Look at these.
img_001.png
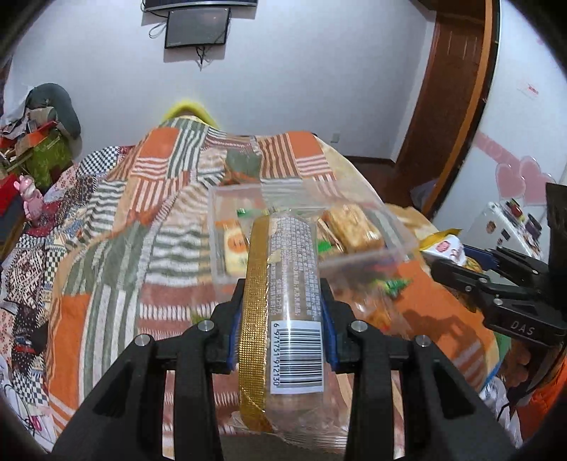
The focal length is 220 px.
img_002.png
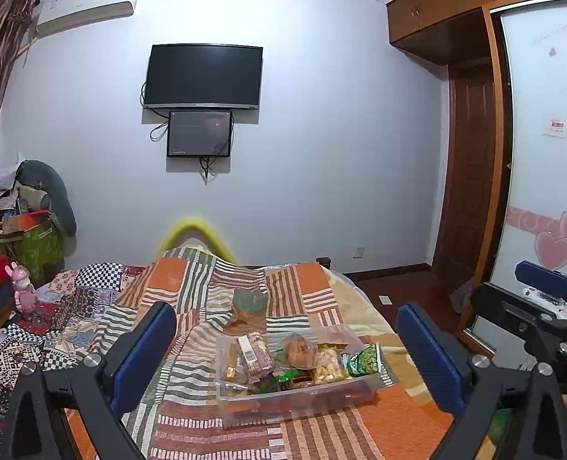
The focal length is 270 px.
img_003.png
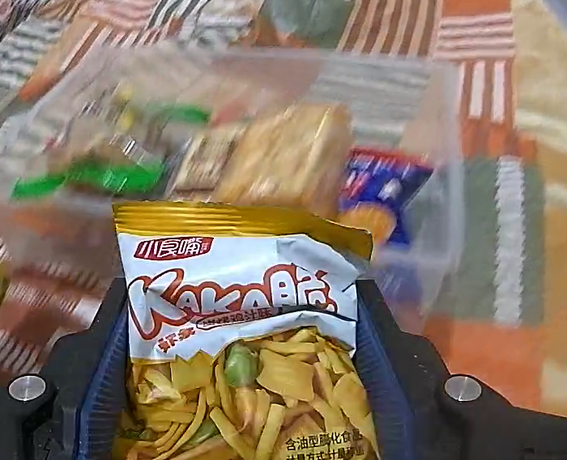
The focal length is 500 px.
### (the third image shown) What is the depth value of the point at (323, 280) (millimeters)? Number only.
111

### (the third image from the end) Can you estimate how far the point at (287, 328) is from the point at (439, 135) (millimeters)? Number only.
2262

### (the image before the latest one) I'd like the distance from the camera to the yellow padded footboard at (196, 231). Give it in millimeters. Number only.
1691

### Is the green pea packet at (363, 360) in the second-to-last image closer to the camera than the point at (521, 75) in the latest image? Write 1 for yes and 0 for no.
1

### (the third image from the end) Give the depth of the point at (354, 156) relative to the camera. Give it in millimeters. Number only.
2061

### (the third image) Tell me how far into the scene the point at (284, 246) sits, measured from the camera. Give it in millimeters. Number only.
111

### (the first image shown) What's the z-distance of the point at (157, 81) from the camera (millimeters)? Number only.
1009

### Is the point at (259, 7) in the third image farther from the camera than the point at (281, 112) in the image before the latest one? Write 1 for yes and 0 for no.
0

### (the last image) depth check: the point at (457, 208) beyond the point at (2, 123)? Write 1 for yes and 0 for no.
0

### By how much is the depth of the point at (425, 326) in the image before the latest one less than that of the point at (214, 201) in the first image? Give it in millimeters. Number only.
191

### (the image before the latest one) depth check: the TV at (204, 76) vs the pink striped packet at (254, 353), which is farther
TV

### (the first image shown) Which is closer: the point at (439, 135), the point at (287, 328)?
point at (287, 328)

